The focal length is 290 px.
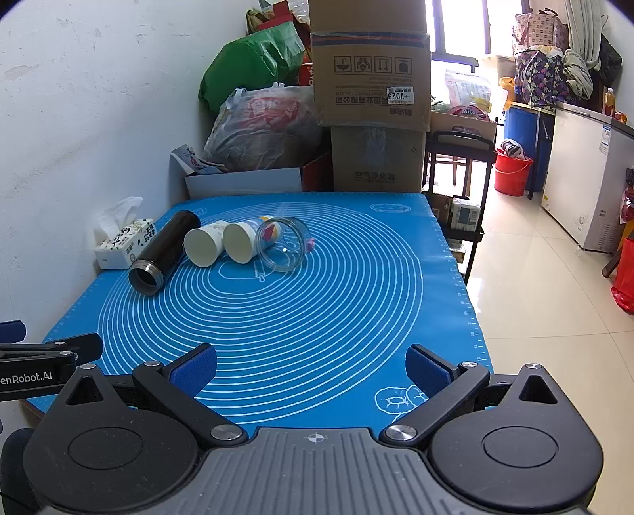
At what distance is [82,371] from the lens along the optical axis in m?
0.072

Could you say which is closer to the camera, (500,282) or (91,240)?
(91,240)

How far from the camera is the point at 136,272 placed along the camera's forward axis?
16.37 inches

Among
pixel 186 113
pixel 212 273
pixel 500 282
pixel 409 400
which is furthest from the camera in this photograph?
pixel 500 282

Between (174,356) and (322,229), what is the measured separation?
1.184ft

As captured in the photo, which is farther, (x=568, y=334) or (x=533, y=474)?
(x=568, y=334)

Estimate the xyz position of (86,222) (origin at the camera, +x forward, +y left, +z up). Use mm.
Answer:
(477, 487, 116)

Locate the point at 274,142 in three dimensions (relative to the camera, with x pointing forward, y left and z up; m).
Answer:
(0.740, 0.119, 0.365)

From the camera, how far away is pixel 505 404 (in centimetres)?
6.2

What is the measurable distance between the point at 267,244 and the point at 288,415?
0.297 m

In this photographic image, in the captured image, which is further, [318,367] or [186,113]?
[186,113]

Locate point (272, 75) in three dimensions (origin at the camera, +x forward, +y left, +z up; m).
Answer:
(0.736, 0.135, 0.607)

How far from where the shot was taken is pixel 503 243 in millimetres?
1362

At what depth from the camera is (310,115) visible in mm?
747

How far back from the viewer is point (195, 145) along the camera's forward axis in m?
0.863

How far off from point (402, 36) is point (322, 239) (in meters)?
0.477

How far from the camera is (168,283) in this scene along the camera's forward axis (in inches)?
18.19

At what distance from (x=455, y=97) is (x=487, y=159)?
0.676 feet

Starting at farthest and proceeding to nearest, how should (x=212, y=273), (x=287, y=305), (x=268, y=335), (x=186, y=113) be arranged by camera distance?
(x=186, y=113)
(x=212, y=273)
(x=287, y=305)
(x=268, y=335)

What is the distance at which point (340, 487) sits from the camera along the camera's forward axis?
4.2 cm

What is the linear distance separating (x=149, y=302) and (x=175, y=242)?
121 millimetres

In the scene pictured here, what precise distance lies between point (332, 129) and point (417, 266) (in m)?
0.461

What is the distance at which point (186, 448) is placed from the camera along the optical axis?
0.161 feet
